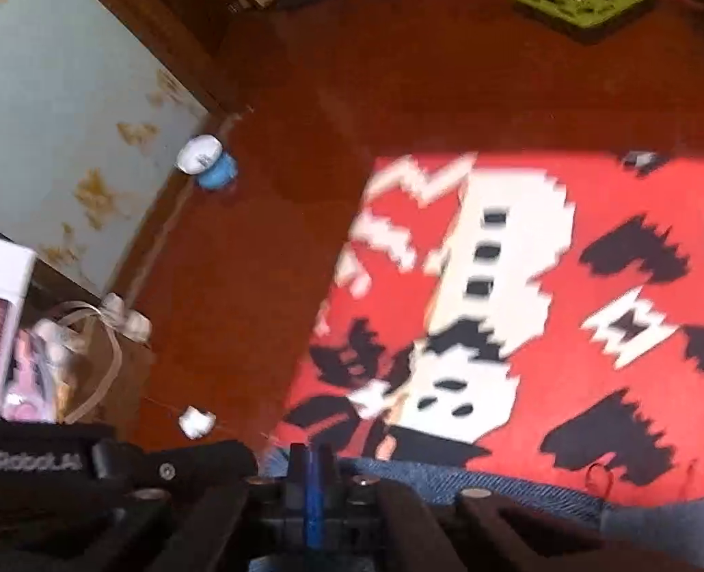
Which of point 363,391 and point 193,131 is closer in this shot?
point 363,391

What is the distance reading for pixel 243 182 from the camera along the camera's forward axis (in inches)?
47.88

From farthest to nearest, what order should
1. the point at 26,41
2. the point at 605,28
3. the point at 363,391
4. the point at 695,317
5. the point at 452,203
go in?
1. the point at 26,41
2. the point at 605,28
3. the point at 452,203
4. the point at 363,391
5. the point at 695,317

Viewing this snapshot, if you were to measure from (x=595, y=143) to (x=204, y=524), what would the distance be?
2.986ft

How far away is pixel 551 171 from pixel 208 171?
1.247 m

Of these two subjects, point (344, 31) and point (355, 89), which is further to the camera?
point (344, 31)

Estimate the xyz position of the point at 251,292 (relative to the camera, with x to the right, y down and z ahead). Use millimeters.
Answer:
(-200, 13, 1005)

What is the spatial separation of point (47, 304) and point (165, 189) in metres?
0.496

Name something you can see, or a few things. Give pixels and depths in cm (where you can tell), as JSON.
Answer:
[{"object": "blue denim garment", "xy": [523, 495]}, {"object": "red-white-black patterned worktop", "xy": [632, 265], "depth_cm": 17.1}]

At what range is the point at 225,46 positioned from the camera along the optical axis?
5.819ft

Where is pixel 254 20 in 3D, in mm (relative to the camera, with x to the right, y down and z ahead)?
(-356, -1047, 1776)

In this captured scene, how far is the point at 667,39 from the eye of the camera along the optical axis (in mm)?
842

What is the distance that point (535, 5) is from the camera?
3.310 feet

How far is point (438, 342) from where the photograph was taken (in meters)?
0.193

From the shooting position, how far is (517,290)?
0.188 m

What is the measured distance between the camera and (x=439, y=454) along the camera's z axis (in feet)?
0.558

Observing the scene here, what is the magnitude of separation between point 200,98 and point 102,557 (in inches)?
65.66

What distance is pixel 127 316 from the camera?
119.0 cm
